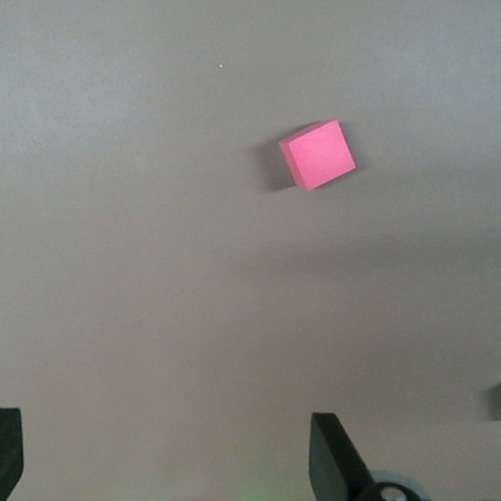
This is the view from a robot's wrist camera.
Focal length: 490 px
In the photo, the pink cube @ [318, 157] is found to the right of the gripper.
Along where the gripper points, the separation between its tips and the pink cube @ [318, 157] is 39.4cm.
